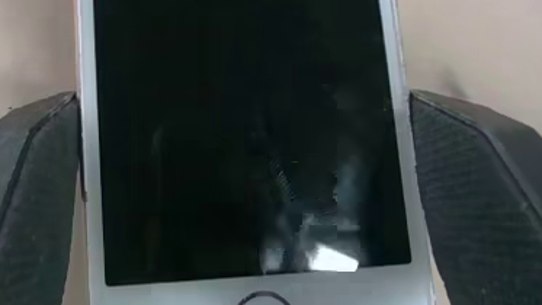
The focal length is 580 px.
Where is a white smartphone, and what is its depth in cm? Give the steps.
Position in the image: (257, 237)
Edges: (80, 64), (399, 48)
Size in pixels = √((399 − 80)² + (64 − 48)²) = 319 px
Actual size ≈ 5.7 cm
Depth = focal length × actual size ÷ size in pixels = 580 × 5.7 ÷ 319 = 10.4 cm
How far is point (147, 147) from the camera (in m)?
0.096
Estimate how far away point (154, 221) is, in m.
0.095
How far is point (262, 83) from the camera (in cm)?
10.0
